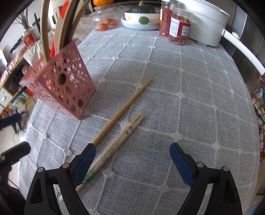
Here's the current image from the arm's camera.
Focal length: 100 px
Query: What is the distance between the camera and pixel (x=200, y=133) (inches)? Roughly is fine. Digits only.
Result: 5
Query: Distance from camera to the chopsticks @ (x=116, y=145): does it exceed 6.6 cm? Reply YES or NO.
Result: YES
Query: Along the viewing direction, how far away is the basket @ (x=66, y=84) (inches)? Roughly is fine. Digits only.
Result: 4
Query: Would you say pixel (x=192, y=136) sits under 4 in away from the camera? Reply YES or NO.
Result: NO
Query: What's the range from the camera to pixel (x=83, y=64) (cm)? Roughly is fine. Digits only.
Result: 12
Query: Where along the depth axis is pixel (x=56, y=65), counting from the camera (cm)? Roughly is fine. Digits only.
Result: 8
